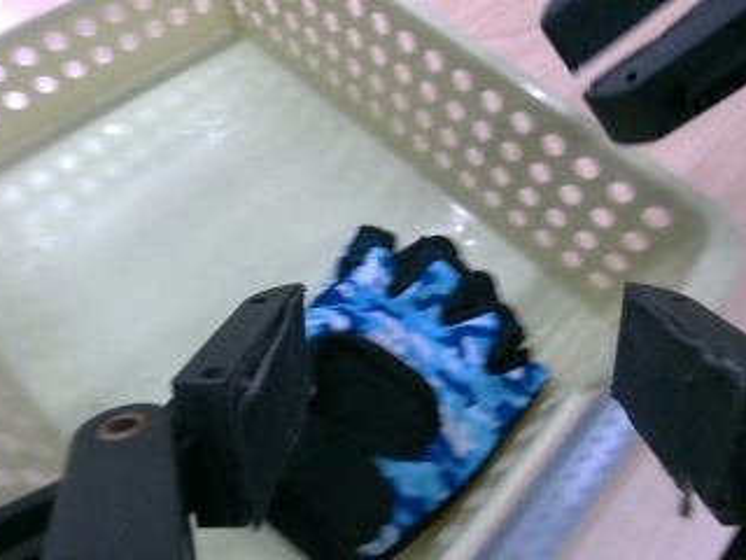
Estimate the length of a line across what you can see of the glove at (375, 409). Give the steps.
True size ≈ 12.4 cm
Edges: (285, 531), (477, 273)
Size in pixels = √((477 − 285)² + (531 − 273)²) = 322 px
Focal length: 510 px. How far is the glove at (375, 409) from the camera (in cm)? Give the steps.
Distance from the camera = focal length × true size ÷ size in pixels = 510 × 12.4 ÷ 322 = 19.6 cm
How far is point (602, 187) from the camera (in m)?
0.19
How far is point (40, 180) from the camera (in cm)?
24.0
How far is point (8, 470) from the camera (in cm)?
14.2
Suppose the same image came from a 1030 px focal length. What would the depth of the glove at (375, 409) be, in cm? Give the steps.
Distance from the camera = focal length × true size ÷ size in pixels = 1030 × 12.4 ÷ 322 = 39.7 cm
